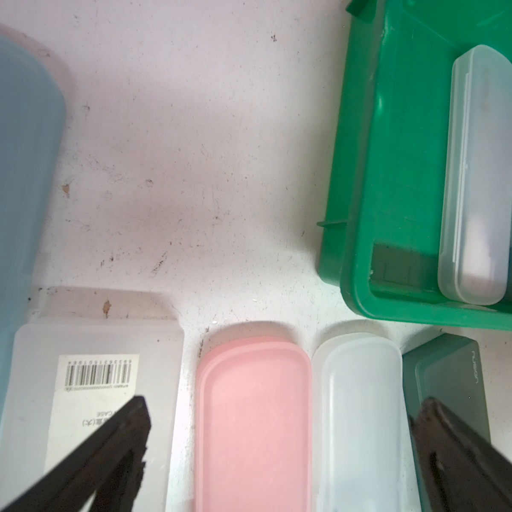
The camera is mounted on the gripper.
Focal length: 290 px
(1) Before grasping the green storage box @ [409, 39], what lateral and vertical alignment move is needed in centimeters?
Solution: 10.9 cm right, 12.9 cm up.
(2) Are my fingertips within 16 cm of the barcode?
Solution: Yes.
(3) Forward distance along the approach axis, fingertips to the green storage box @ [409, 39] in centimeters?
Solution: About 23.1 cm.
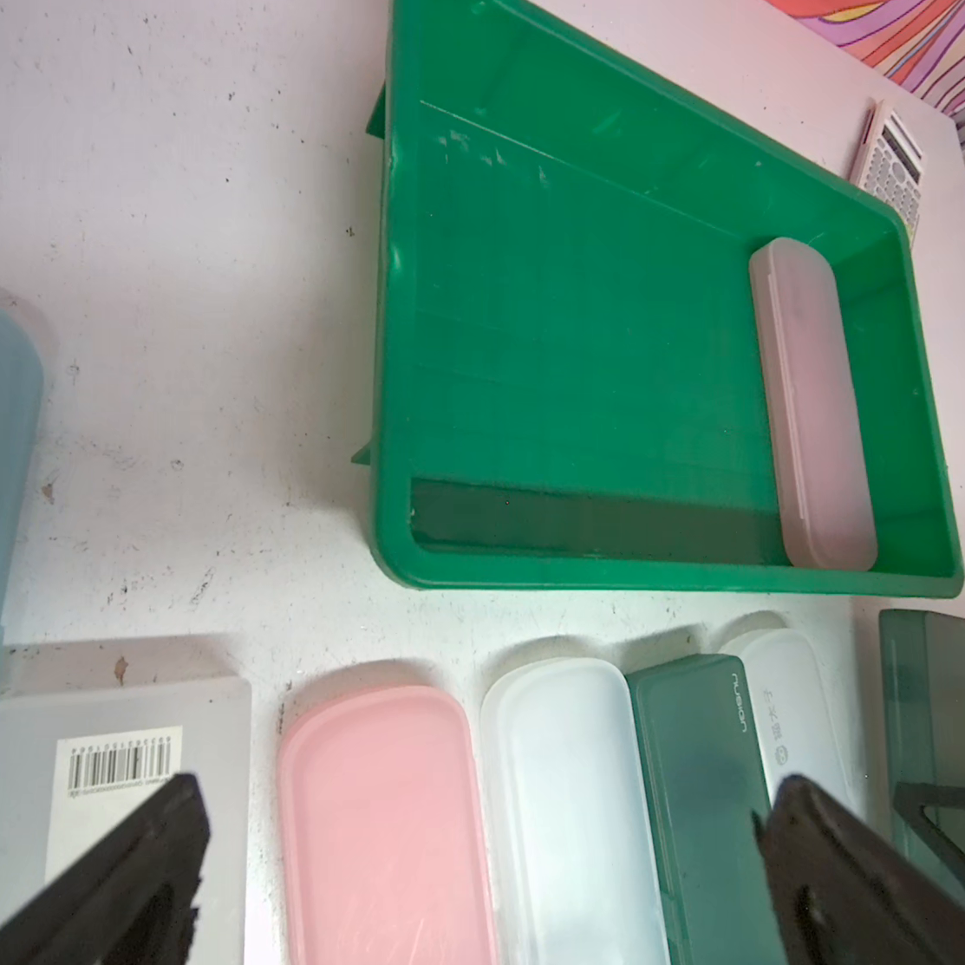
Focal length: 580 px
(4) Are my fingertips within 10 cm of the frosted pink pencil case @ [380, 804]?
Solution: No.
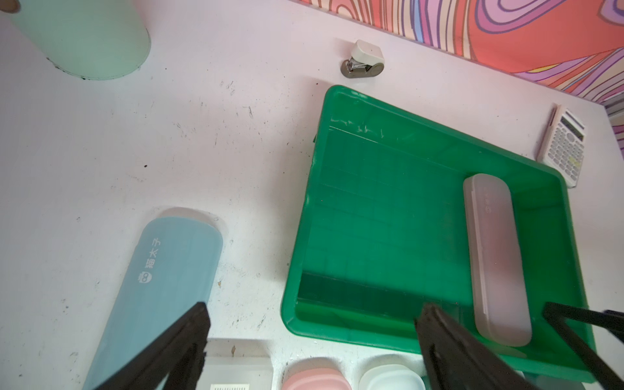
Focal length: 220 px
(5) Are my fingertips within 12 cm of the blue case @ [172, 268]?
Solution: No.
